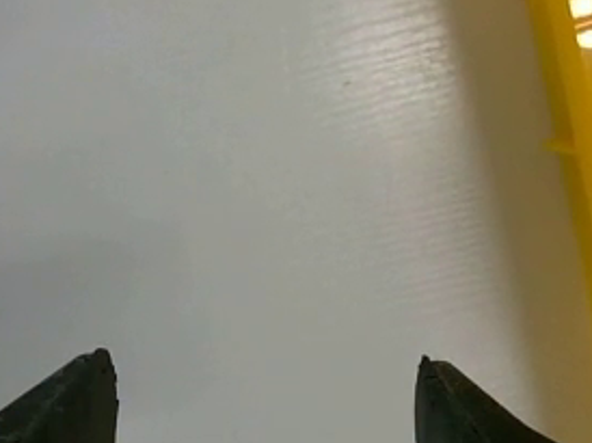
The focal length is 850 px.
In this image, is the bin at [560, 78] over 200 millimeters away from the camera?
Answer: yes
Depth-wise, which is further back, the spot at pixel [543, 63] or the spot at pixel [68, 441]?
Answer: It's the spot at pixel [543, 63].
Estimate how far from the lens the spot at pixel [353, 152] is. Answer in millimeters.
Answer: Looks like 305 millimeters.
What's the depth to the spot at pixel [11, 312]? Answer in millimeters.
Answer: It's about 302 millimeters away.
distance from camera to the spot at pixel [217, 78]? Answer in millimeters.
Answer: 295 millimeters or so.
What distance is the spot at pixel [128, 221] from the camera at? Answer in millimeters.
Answer: Maybe 300 millimeters.
If I'm looking through this camera, how far away is the spot at pixel [307, 89]? Answer in millimeters.
Answer: The spot at pixel [307, 89] sits about 300 millimeters away.
The bin at [560, 78] and the spot at pixel [11, 312]: distance? Answer in millimeters.
Answer: Approximately 202 millimeters.
